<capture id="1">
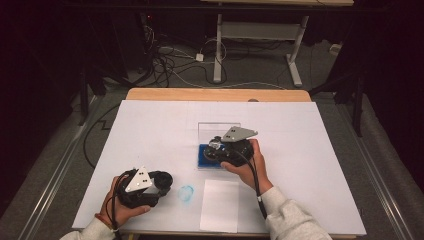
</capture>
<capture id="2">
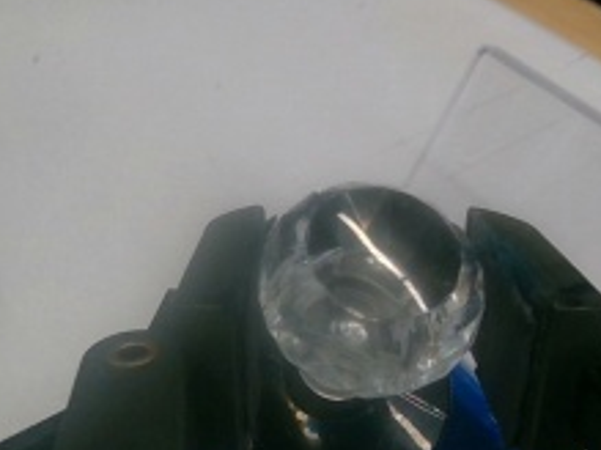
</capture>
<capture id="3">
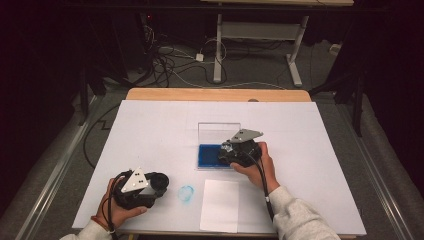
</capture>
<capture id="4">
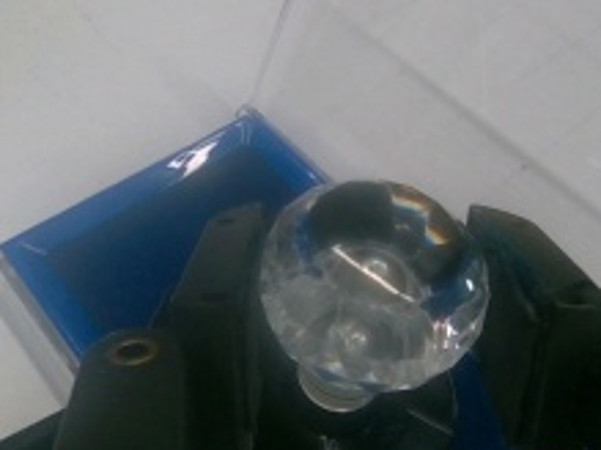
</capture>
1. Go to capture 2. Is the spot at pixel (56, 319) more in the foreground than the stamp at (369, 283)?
no
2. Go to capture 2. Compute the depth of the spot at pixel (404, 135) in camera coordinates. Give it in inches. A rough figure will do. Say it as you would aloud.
eleven inches
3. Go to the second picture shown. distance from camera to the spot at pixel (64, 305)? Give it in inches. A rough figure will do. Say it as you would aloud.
eight inches
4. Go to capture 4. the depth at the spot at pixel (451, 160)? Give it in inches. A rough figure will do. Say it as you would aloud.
eight inches
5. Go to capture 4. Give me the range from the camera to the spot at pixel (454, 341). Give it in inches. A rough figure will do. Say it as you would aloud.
three inches
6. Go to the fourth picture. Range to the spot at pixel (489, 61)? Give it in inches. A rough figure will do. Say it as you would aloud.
ten inches
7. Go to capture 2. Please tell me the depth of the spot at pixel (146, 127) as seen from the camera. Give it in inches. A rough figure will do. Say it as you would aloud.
eleven inches
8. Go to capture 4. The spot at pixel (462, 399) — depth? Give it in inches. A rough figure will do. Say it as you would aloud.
five inches
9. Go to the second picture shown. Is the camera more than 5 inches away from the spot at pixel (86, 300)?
yes
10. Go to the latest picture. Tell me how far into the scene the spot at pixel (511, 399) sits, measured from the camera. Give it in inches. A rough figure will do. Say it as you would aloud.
three inches
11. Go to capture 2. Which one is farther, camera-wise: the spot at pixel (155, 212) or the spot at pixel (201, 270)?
the spot at pixel (155, 212)
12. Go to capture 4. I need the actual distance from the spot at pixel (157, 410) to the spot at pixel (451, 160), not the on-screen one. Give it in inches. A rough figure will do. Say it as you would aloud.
seven inches
